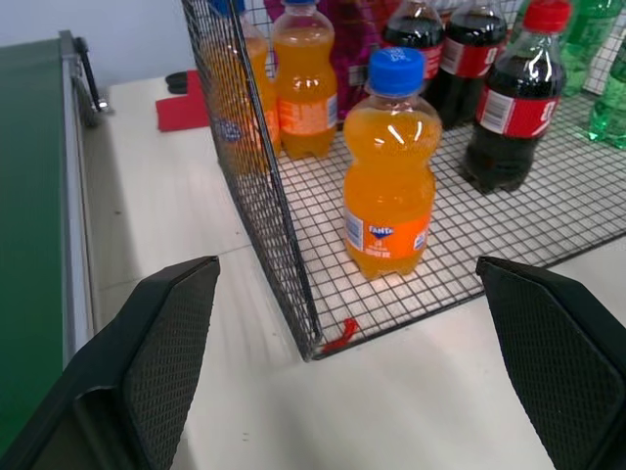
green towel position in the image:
No green towel visible.
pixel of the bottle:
388,176
